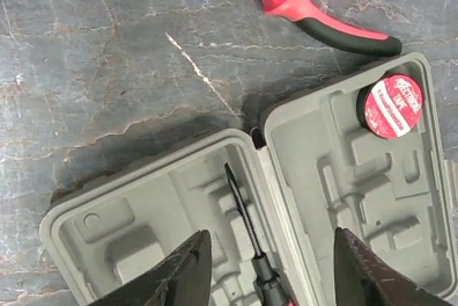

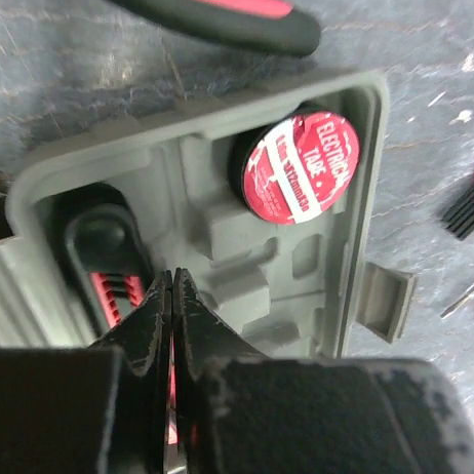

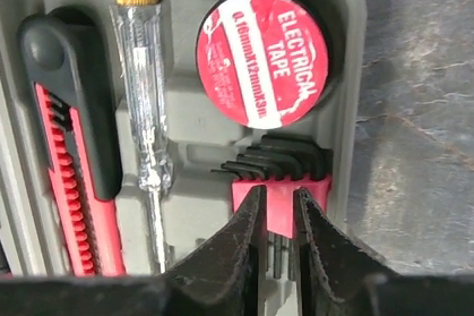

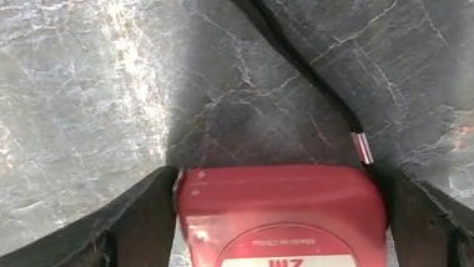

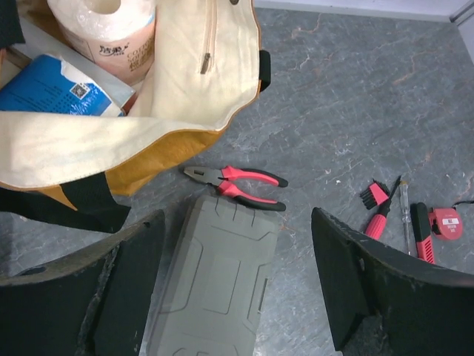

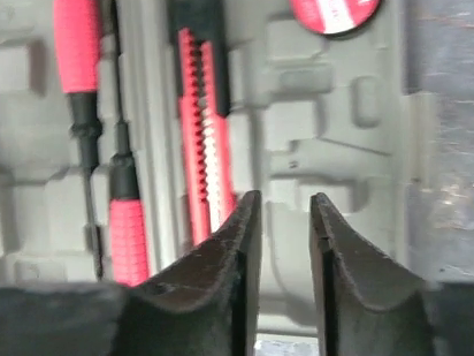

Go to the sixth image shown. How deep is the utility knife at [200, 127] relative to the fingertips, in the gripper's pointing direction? 76 mm.
